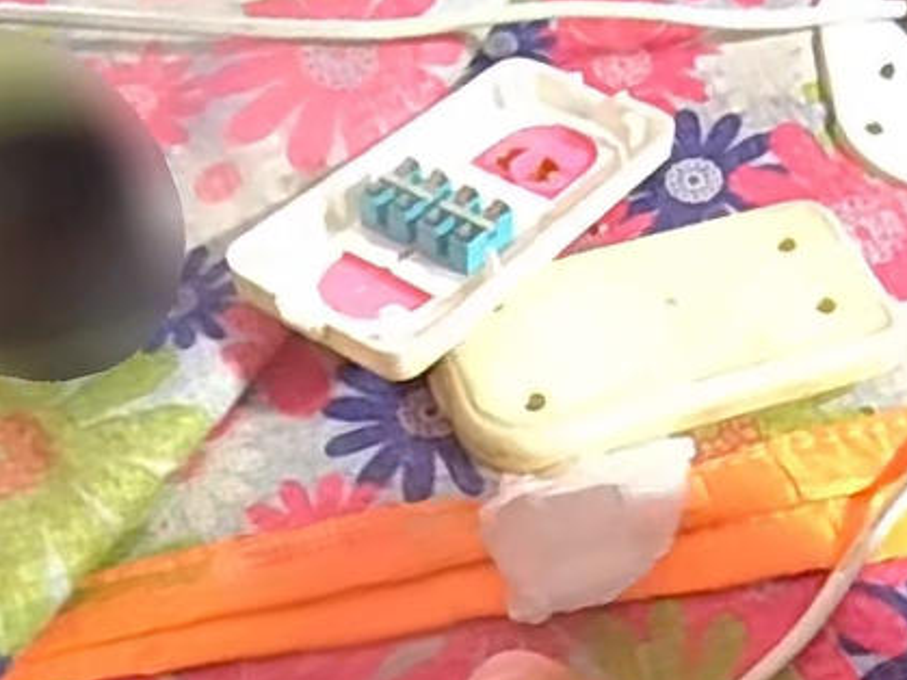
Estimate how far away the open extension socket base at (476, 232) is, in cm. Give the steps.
Opposite edges: (293, 331), (587, 82)
Real size ≈ 10.3 cm
Size in pixels = √((587 − 293)² + (331 − 82)²) = 385 px
Focal length ≈ 1230 px
Depth = focal length × real size ÷ size in pixels = 1230 × 10.3 ÷ 385 = 32.9 cm
